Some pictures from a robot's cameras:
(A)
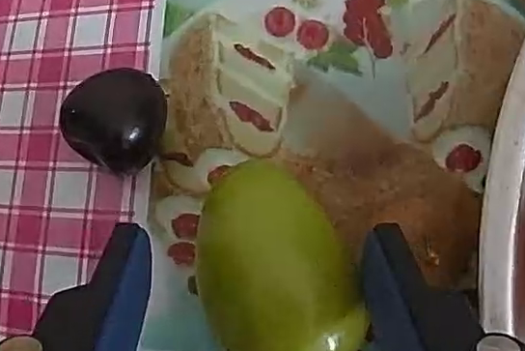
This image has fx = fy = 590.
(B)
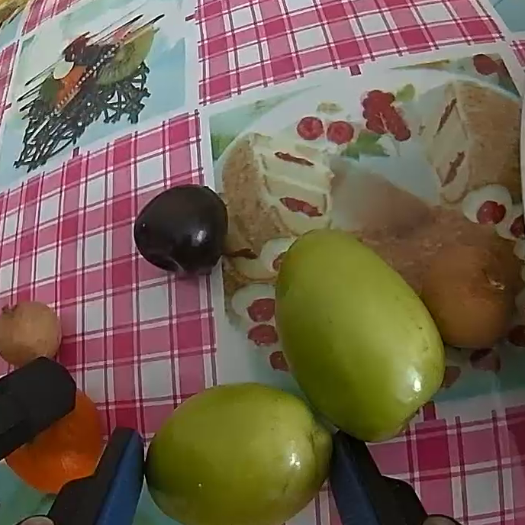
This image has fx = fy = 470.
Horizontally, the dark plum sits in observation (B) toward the left.
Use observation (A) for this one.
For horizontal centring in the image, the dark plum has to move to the right.
